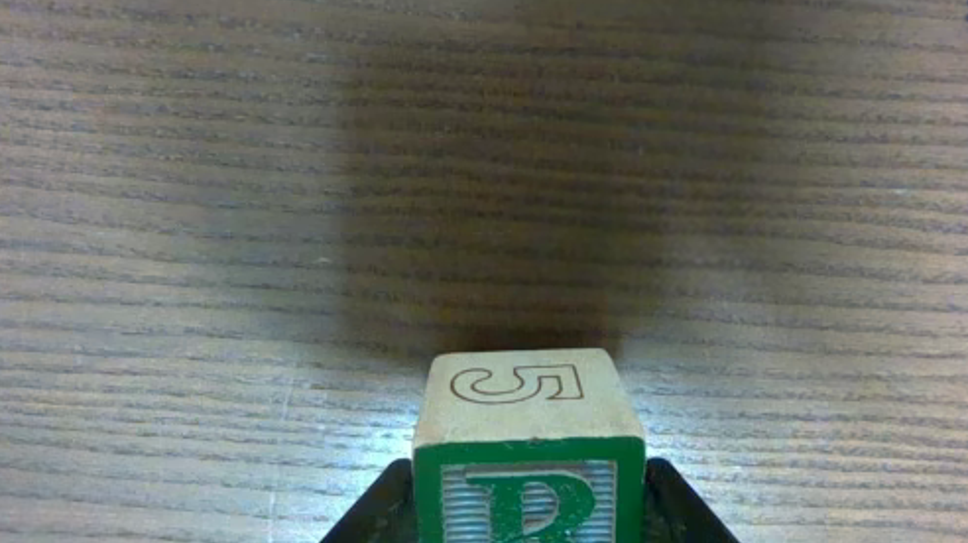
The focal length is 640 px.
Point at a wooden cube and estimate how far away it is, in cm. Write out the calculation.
Location: (528, 506)
Endpoints: (414, 486), (642, 486)
Apparent size = 642 - 414 = 228 px
Real size ~ 3.0 cm
Depth = focal length * real size / apparent size = 640 * 3.0 / 228 = 8.4 cm
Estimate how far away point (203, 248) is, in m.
0.110
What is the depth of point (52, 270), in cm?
11.0
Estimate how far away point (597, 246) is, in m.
0.112
